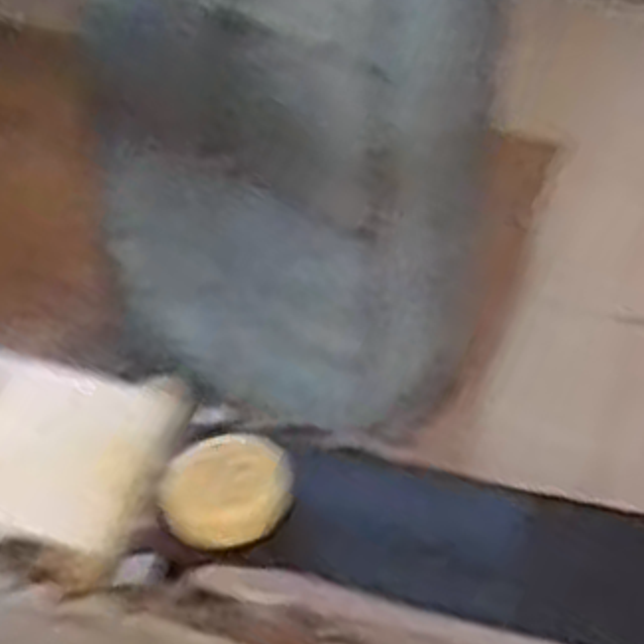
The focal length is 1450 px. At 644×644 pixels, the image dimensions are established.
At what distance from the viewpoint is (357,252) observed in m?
1.527

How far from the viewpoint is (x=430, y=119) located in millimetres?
1425

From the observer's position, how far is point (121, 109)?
1.691 m

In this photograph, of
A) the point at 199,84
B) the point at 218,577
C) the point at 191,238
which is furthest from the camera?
the point at 191,238

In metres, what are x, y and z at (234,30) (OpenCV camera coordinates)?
(-0.087, -0.289, 1.418)

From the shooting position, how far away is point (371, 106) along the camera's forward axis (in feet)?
4.550

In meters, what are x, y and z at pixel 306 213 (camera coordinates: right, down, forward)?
(-0.017, -0.116, 1.534)

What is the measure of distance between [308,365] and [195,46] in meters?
0.417

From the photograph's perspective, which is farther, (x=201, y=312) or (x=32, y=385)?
(x=201, y=312)

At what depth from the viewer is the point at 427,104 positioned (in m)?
1.404

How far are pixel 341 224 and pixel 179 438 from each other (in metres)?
0.549

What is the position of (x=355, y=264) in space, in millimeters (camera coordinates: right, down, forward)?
(36, -62, 1540)

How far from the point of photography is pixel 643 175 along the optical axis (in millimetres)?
2294

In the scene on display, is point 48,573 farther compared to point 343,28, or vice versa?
point 343,28

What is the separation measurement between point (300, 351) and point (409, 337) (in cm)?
13.9

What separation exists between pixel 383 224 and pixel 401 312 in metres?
0.162

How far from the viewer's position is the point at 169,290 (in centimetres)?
180.1

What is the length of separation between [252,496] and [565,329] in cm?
112.9

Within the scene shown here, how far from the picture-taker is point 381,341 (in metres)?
1.629

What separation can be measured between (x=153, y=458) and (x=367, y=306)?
59.7 centimetres

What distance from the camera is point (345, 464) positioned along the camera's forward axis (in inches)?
39.03

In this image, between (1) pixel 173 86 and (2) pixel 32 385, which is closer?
(2) pixel 32 385

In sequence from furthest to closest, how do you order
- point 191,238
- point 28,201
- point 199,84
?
point 28,201, point 191,238, point 199,84
